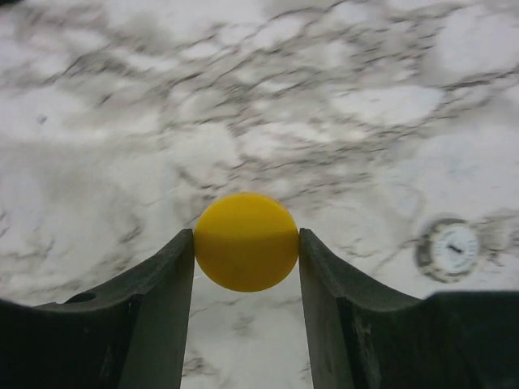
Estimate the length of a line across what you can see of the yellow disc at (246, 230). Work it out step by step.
True span ≈ 4.5 cm
Edge pixels: (246, 192), (246, 292)
Apparent span = 292 − 192 = 100 px
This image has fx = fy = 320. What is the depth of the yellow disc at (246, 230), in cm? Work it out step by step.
Distance = focal length × true span / apparent span = 320 × 4.5 / 100 = 14.4 cm
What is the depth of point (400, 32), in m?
0.202
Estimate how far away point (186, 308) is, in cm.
11.3
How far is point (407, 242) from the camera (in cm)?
21.9
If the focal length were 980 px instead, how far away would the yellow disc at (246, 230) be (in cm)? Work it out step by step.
Distance = focal length × true span / apparent span = 980 × 4.5 / 100 = 44.1 cm
